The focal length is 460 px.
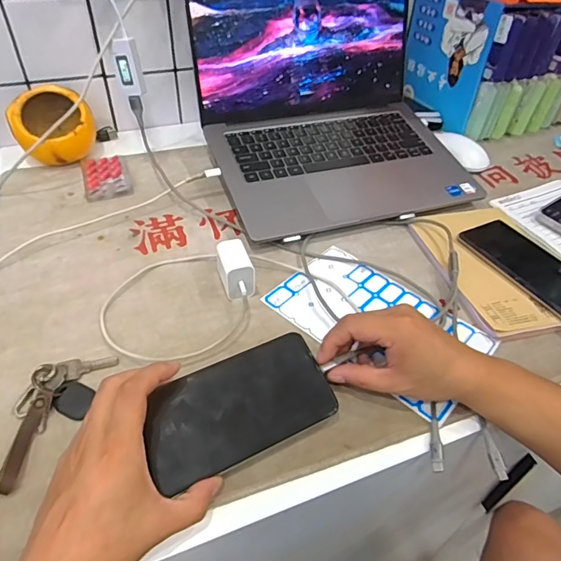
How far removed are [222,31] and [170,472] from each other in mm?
522

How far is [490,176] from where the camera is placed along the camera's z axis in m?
0.653

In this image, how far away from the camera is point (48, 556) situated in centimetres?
25.3

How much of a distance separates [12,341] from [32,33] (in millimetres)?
420

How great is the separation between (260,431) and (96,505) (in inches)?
4.64

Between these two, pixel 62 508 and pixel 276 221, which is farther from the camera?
pixel 276 221

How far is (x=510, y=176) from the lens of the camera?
66.0cm

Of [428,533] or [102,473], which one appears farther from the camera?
[428,533]

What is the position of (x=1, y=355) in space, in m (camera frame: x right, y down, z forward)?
(-0.240, 0.065, 0.394)

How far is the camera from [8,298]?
0.442 m

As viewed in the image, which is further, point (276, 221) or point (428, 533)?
point (428, 533)

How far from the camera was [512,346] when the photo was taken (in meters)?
0.431

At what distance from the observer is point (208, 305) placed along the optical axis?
1.467 ft

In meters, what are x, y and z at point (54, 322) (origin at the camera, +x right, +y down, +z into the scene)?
(-0.211, 0.039, 0.426)

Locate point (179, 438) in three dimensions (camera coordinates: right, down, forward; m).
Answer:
(-0.071, 0.112, 0.324)

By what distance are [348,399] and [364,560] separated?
32.29 inches

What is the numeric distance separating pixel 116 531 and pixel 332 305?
27.1cm

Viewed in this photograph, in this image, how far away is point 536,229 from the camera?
562mm

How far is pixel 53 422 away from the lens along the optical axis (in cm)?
35.3

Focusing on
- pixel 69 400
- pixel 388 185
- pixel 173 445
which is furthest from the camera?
pixel 388 185

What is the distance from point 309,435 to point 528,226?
0.398 meters

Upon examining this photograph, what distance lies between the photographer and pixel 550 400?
341mm

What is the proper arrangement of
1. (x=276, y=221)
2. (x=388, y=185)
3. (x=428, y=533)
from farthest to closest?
(x=428, y=533) → (x=388, y=185) → (x=276, y=221)
